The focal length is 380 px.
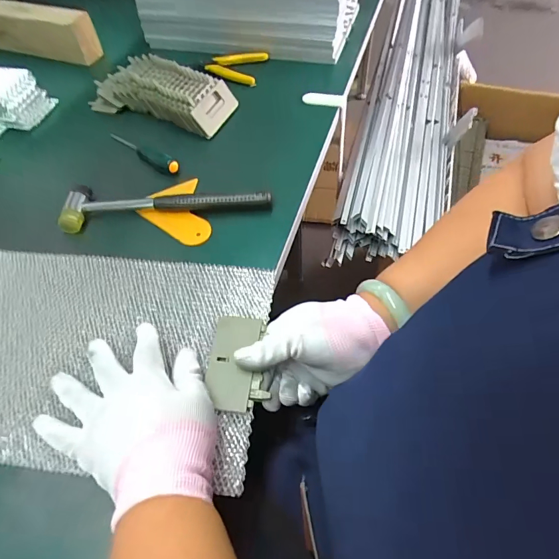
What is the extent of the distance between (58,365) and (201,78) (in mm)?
418

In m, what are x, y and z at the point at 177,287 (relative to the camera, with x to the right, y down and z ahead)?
(-0.103, 0.008, 0.385)

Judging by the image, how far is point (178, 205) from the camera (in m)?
0.435

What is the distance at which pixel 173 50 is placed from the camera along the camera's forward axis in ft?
2.266

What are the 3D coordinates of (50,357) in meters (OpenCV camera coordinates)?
(-0.210, 0.072, 0.350)

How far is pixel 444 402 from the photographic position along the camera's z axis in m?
0.198

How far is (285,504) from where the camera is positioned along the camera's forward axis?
311mm

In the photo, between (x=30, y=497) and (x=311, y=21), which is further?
(x=311, y=21)

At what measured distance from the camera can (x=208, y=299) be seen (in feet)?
1.228

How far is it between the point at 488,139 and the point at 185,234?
86.4 centimetres

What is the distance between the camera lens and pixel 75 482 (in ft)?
0.943

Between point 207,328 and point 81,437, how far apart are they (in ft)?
0.427

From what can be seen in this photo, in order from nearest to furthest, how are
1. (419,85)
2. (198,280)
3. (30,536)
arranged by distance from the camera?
(30,536), (198,280), (419,85)

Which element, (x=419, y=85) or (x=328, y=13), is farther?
(x=419, y=85)

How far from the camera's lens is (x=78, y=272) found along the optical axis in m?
0.396

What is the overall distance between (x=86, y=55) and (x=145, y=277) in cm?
48.8

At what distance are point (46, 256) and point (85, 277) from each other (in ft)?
0.175

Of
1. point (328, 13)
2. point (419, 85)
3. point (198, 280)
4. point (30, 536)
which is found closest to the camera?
point (30, 536)

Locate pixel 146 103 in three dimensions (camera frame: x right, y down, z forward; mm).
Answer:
(-187, -247, 534)

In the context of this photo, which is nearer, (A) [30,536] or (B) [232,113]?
(A) [30,536]

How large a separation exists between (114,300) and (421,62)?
79.2 cm

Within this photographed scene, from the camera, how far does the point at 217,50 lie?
65.6cm

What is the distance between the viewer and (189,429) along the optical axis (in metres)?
0.258
